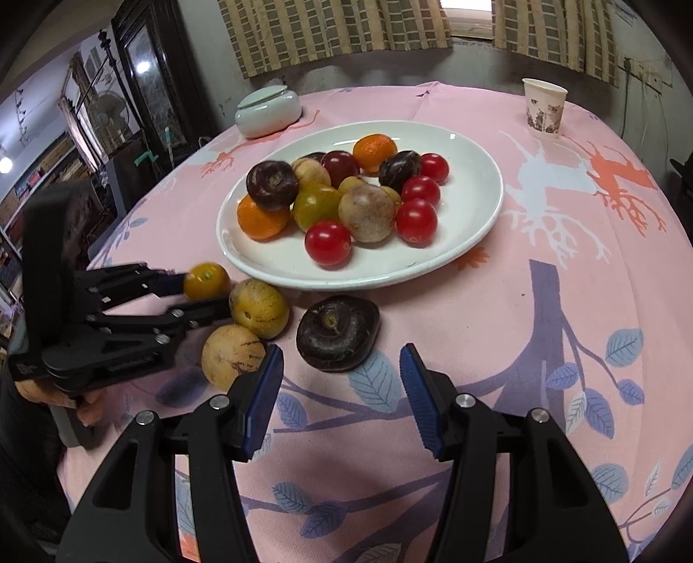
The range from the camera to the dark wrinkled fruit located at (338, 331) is 14.2 centimetres.
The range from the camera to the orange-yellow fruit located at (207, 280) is 16.8 centimetres.
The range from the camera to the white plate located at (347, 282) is 14.0 centimetres.
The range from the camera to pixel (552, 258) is 15.4 centimetres.
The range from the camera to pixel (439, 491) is 9.4 centimetres.
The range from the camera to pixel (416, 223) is 16.9 centimetres.
